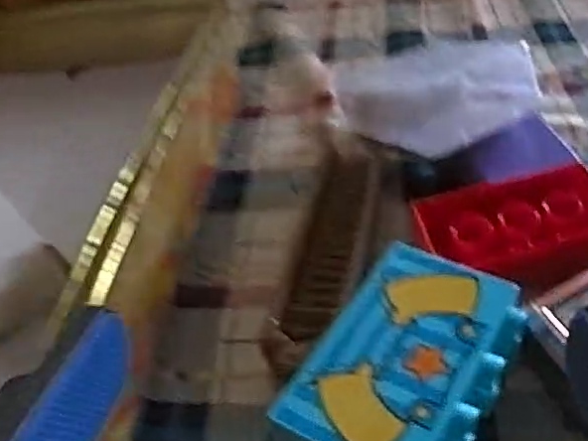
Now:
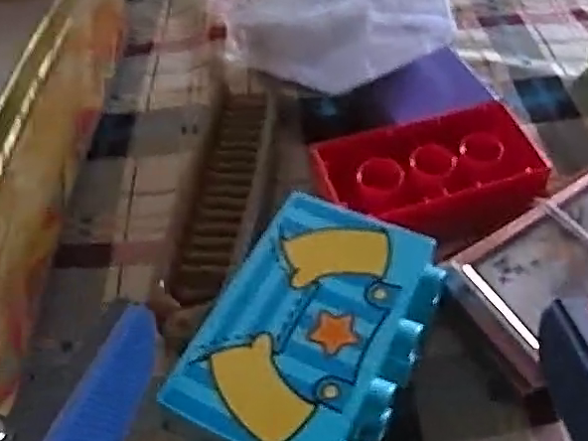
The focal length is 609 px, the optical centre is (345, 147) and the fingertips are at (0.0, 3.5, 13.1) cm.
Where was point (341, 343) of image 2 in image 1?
[433, 371]
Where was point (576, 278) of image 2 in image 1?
out of view
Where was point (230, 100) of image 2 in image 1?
[338, 163]
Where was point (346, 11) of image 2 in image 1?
[441, 81]
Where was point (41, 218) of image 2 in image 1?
[162, 261]
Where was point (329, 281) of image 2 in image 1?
[425, 319]
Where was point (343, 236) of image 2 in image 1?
[438, 281]
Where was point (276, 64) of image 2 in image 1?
[378, 129]
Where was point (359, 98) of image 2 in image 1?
[454, 161]
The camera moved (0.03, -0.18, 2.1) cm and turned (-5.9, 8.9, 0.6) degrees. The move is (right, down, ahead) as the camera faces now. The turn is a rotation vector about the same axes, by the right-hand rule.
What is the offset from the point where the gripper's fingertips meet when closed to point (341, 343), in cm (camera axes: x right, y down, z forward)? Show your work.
Same point in image 1: (433, 371)
Lens distortion: too large to triangulate
Estimated depth ≈ 12.1 cm
Right of the camera = (x − centre x) × depth ÷ focal length = (341 − 345) × 12.1 ÷ 609 = -0.1 cm
Down from the camera = (y − centre y) × depth ÷ focal length = (343 − 147) × 12.1 ÷ 609 = 3.9 cm
Offset = (right, down, depth) − fingertips = (-0.1, 3.9, 12.1) − (0.0, 3.5, 13.1) = (-0.1, 0.4, -1.0) cm
Would the fingertips close on that exact spot? yes
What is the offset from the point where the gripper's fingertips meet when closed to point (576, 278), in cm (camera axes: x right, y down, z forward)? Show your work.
Same point in image 1: out of view, so can't triangulate
Estimated depth ≈ 14.6 cm
Right of the camera ≈ 6.0 cm
Down from the camera ≈ 3.4 cm
Offset = (right, down, depth) − fingertips = (6.0, 3.4, 14.6) − (0.0, 3.5, 13.1) = (6.0, -0.1, 1.5) cm
Would the fingertips close on that exact spot? no
